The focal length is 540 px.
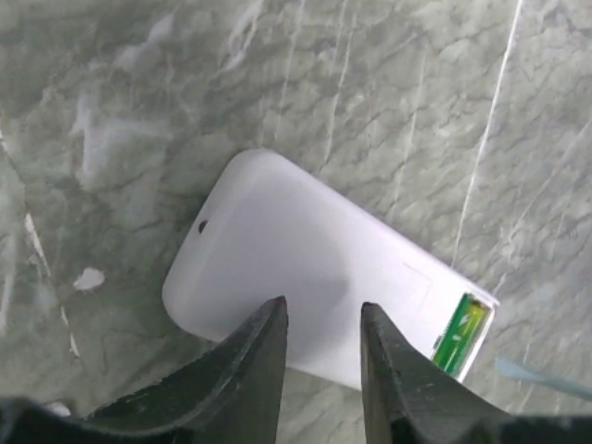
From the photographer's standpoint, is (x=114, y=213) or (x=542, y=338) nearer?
(x=114, y=213)

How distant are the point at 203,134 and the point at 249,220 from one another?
1.06 inches

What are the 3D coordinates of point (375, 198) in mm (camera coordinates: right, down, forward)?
(28, -8, 187)

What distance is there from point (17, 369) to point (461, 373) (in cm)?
15.5

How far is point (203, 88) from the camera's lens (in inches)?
5.75

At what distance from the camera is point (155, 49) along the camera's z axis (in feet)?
0.452

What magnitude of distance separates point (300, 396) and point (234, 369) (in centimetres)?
10.3

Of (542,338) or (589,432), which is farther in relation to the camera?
(542,338)

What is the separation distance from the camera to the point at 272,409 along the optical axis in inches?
4.68

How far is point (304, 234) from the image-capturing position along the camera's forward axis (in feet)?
0.501

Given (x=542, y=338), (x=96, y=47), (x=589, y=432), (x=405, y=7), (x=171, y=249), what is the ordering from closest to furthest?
(x=589, y=432)
(x=96, y=47)
(x=171, y=249)
(x=405, y=7)
(x=542, y=338)

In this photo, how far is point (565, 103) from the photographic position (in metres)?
0.234

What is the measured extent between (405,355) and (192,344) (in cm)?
8.2

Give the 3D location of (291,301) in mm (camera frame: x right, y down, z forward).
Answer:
(-1, 23, 157)

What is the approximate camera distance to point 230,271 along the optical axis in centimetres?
14.6

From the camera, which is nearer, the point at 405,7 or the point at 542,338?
the point at 405,7

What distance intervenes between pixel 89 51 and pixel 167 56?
1.8 cm

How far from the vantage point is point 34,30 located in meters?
0.124

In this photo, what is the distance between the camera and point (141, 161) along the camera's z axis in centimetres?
14.2

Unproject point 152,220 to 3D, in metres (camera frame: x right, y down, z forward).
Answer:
(-0.038, 0.000, 0.147)

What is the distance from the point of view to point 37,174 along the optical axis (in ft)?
0.428

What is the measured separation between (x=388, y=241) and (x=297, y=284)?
3.4 cm

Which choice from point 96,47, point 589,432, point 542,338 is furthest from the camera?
point 542,338
